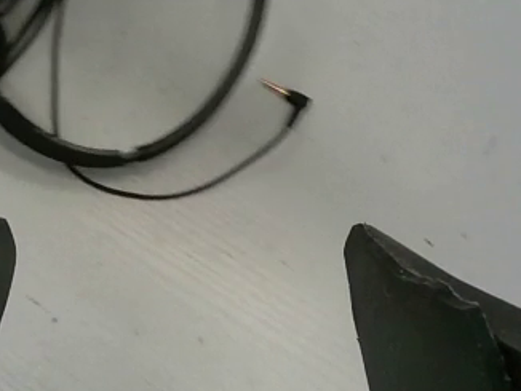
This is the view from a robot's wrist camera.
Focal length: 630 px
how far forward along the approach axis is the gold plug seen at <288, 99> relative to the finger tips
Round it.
17 centimeters
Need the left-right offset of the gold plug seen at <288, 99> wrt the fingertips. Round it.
Right 5 centimeters
